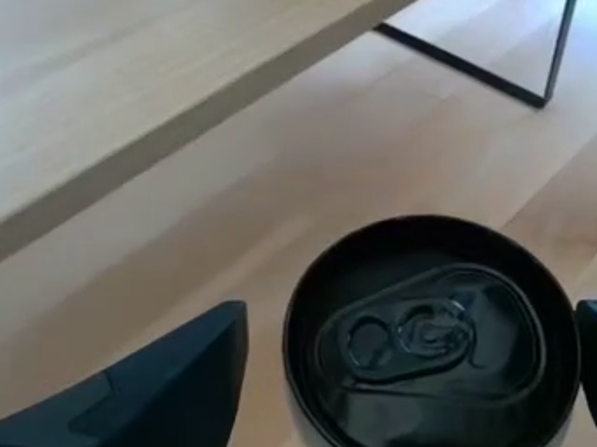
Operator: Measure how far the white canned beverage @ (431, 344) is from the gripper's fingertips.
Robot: 0.8 centimetres.
